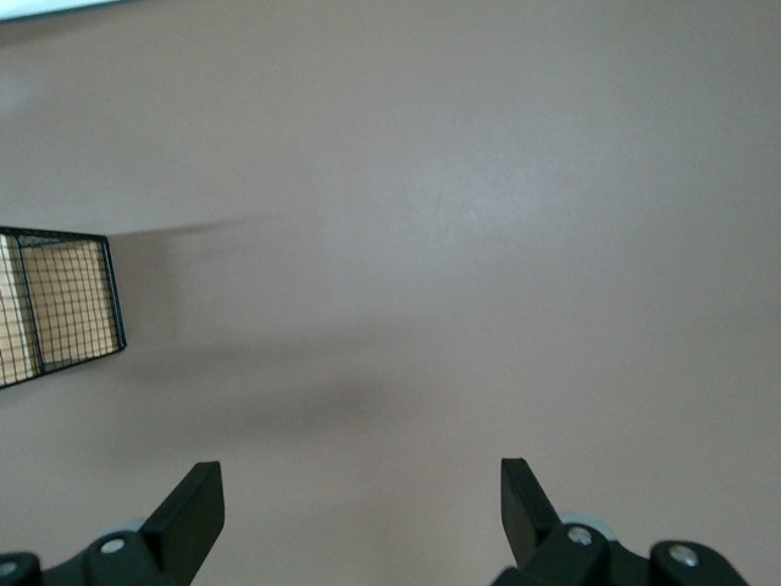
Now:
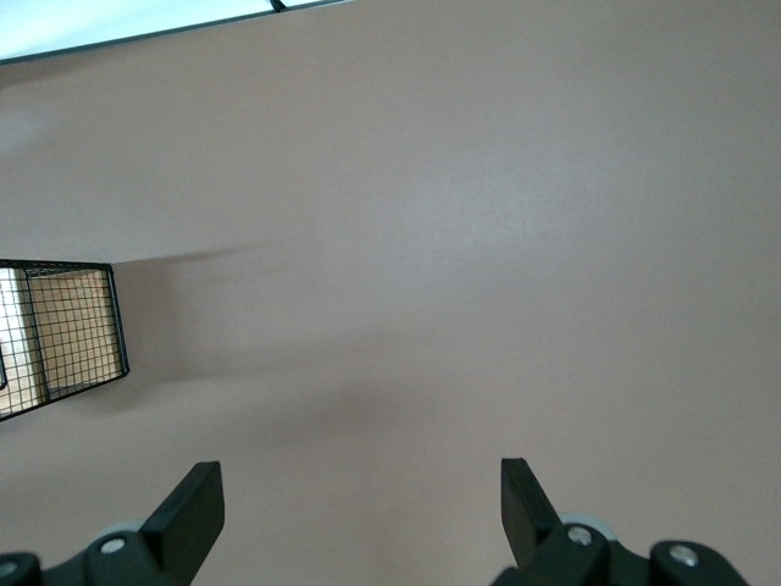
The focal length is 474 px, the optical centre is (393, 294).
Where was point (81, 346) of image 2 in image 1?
[76, 318]
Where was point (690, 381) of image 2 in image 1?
[695, 360]
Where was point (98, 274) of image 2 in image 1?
[93, 245]
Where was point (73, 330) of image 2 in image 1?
[68, 301]
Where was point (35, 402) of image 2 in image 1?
[30, 373]
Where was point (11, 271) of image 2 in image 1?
[3, 238]
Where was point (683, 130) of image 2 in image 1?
[696, 102]
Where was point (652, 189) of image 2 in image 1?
[662, 164]
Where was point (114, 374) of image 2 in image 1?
[110, 348]
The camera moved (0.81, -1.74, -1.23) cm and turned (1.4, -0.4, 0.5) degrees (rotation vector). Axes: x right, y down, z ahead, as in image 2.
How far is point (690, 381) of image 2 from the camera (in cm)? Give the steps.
In image 1: (695, 360)
Lens distortion: small
With the camera's turn undone = (695, 360) rotated by (-1.4, 0.4, -0.5) degrees = (701, 369)
Parallax in y = 369 − 381 = -12 px
Pixels from centre = 369 − 294 = 75 px
Depth = (focal length × move down − pixels from centre × move ahead) / parallax = (474 × (-1.74) − 75 × (-1.23)) / (-12) = (-824.76 − (-92.25)) / (-12) = -732.51 / (-12) = 61.0 cm
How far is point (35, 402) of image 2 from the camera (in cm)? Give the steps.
In image 1: (30, 373)
Lens distortion: small
With the camera's turn undone = (30, 373) rotated by (-1.4, 0.4, -0.5) degrees = (34, 388)
Parallax in y = 388 − 402 = -14 px
Pixels from centre = 388 − 294 = 94 px
Depth = (focal length × move down − pixels from centre × move ahead) / parallax = (474 × (-1.74) − 94 × (-1.23)) / (-14) = (-824.76 − (-115.62)) / (-14) = -709.14 / (-14) = 50.7 cm
